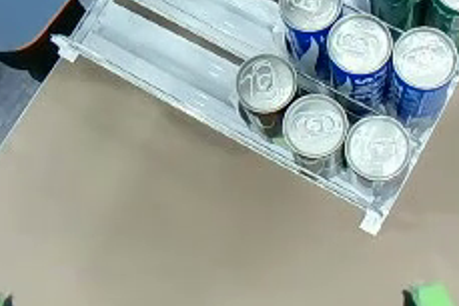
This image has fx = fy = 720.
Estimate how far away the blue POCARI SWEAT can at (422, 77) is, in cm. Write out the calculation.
True span ≈ 4.8 cm
Endpoints: (391, 74), (451, 80)
Span in pixels = √((451 − 391)² + (80 − 74)²) = 60 px
Distance = focal length × true span / span in pixels = 720 × 4.8 / 60 = 57.6 cm
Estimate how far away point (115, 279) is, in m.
0.69
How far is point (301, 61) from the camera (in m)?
0.63
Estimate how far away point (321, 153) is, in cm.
56.2
